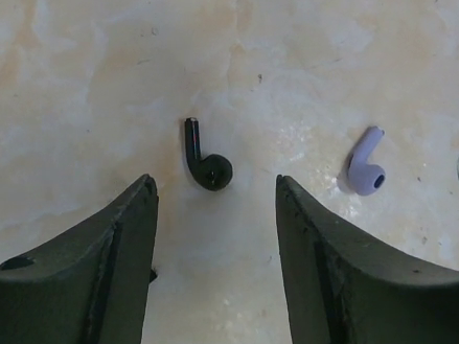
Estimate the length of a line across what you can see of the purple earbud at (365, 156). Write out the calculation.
Actual size ~ 3.0 cm
Edges: (365, 132), (366, 195)
Apparent size = sqrt((366 - 365)**2 + (195 - 132)**2) = 63 px
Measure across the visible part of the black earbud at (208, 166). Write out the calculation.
Actual size ~ 2.7 cm
Edges: (185, 136), (224, 186)
Apparent size = sqrt((224 - 185)**2 + (186 - 136)**2) = 63 px
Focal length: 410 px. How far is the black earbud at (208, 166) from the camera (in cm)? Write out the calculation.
Depth = focal length * actual size / apparent size = 410 * 2.7 / 63 = 17.6 cm
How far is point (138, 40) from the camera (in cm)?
17.8
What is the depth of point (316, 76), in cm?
18.9
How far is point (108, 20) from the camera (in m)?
0.18
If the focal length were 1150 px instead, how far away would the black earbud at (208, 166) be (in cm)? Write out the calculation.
Depth = focal length * actual size / apparent size = 1150 * 2.7 / 63 = 49.3 cm
